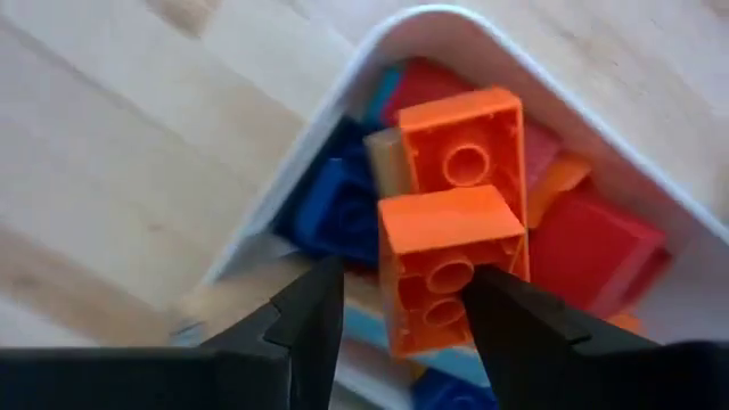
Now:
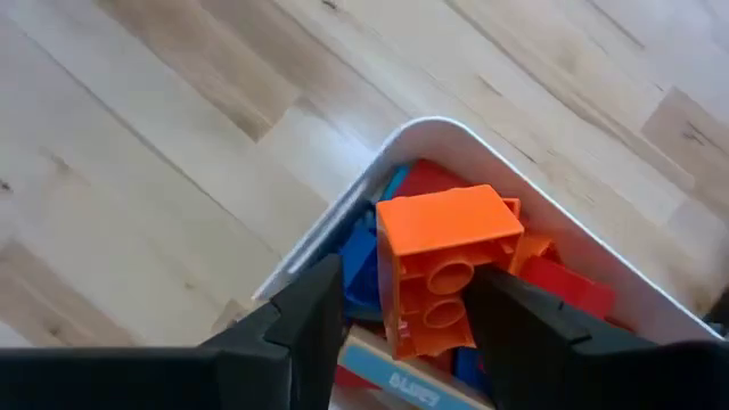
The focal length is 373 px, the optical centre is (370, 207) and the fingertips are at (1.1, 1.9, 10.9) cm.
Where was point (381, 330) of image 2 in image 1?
[371, 278]
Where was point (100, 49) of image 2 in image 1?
out of view
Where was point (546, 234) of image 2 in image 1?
[582, 157]
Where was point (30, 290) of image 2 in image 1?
out of view
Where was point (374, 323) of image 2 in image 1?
[363, 262]
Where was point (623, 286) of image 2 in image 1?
[675, 223]
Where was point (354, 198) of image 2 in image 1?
[333, 122]
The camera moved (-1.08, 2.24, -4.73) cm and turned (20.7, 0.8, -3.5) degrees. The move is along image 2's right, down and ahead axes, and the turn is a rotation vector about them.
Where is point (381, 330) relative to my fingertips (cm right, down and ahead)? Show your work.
In image 1: (371, 278)
Lens distortion: small
Corrected for the turn = (371, 278) rotated by (-20.7, -0.8, 3.5) degrees = (356, 435)
Parallax in y = 435 − 330 = 105 px
Pixels from centre = 435 − 207 = 228 px
Depth = (focal length × move down − pixels from centre × move ahead) ÷ parallax = (373 × 2.24 − 228 × (-4.73)) ÷ 105 = (835.52 − (-1078.44)) ÷ 105 = 1913.96 ÷ 105 = 18.2 cm
Right of the camera = (x − centre x) × depth ÷ focal length = (381 − 370) × 18.2 ÷ 373 = 0.5 cm
Down from the camera = (y − centre y) × depth ÷ focal length = (330 − 207) × 18.2 ÷ 373 = 6.0 cm
From the fingertips = (right, down, depth) − fingertips = (0.5, 6.0, 18.2) − (1.1, 1.9, 10.9) = (-0.6, 4.1, 7.3) cm
Would the fingertips close on that exact spot? no
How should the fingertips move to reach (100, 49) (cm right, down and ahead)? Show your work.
In image 1: out of view, so can't triangulate
Depth ≈ 23.8 cm
Right of the camera ≈ -17.5 cm
Down from the camera ≈ -10.2 cm
From the fingertips = (right, down, depth) − fingertips = (-17.5, -10.2, 23.8) − (1.1, 1.9, 10.9) = (-18.6, -12.1, 12.9) cm
Would the fingertips close on that exact spot? no
